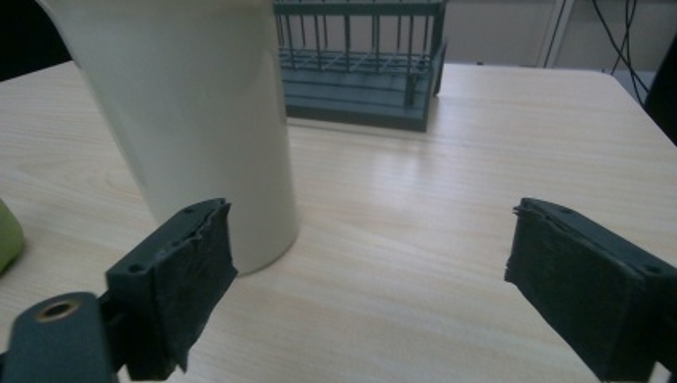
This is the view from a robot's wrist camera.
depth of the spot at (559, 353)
Depth: 15 cm.
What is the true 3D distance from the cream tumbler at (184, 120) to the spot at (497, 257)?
Looks like 17 cm.
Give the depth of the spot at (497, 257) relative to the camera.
Its depth is about 19 cm.
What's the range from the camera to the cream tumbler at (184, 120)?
That's 13 cm.
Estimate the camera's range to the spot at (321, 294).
Depth: 18 cm.
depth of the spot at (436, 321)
Approximately 16 cm.
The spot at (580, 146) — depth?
Estimated at 29 cm.
